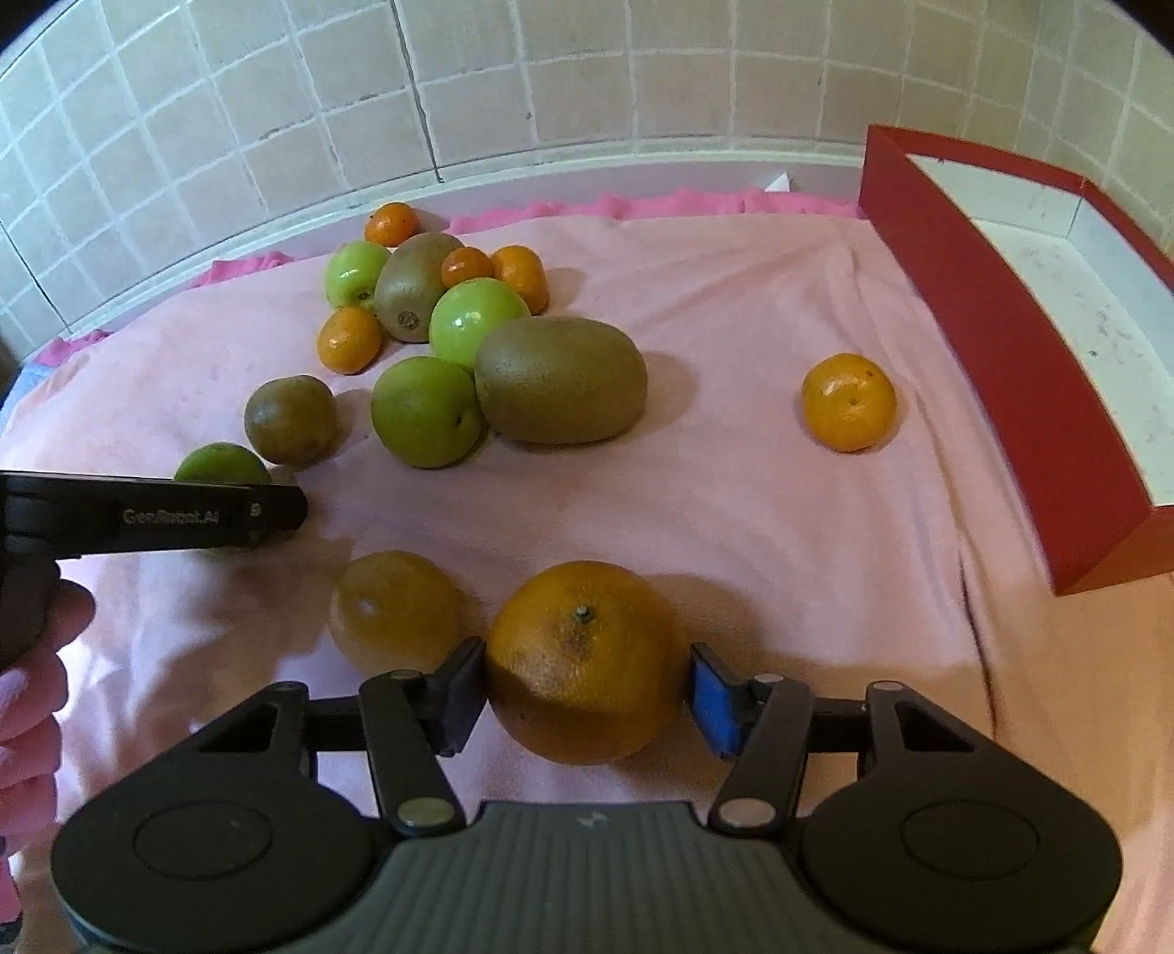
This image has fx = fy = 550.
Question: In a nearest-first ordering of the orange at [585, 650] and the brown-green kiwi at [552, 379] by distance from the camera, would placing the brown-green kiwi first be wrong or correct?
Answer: Wrong.

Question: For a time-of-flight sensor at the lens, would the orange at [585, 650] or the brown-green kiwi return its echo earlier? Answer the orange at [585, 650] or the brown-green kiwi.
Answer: The orange.

